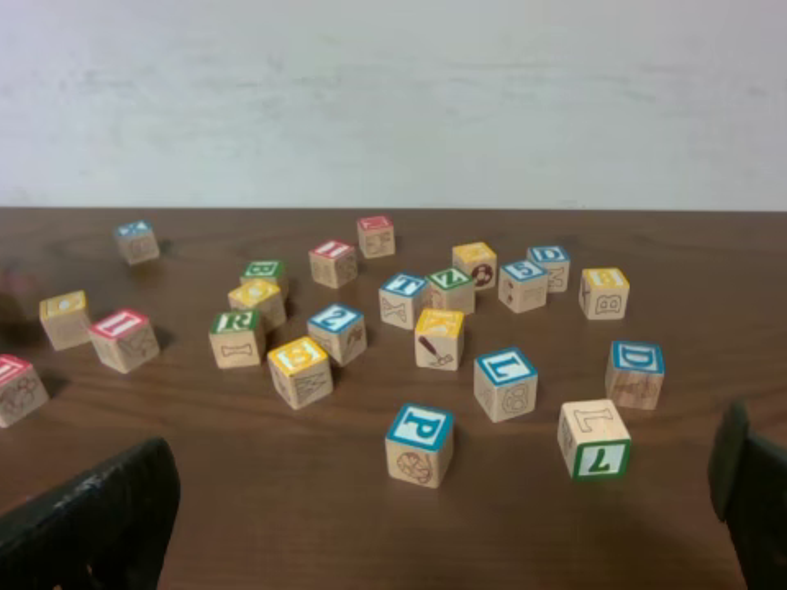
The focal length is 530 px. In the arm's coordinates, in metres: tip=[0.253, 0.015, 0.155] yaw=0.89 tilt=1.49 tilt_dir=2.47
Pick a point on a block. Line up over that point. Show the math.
Block: at (418, 441)
Going straight down, the gripper lands: below the picture
Offset right in the picture ~ -0.018 m
Offset up in the picture ~ 0.141 m
Picture right, in the arm's axes = (cos(yaw), sin(yaw)) = (cos(0.89), sin(0.89)) = (0.629, 0.777)
Picture up, in the arm's axes = (-sin(yaw), cos(yaw)) = (-0.777, 0.629)
Move = offset right * picture right + offset up * picture up = -0.018 * (0.629, 0.777) + 0.141 * (-0.777, 0.629) = (-0.121, 0.075) m
New position = tip + move = (0.253, 0.015) + (-0.121, 0.075) = (0.132, 0.090) m
Length of the move = sqrt((-0.121)**2 + 0.075**2) = 0.142 m
Already lined up (within 0.02 m)? 0.142 >= 0.02, so no
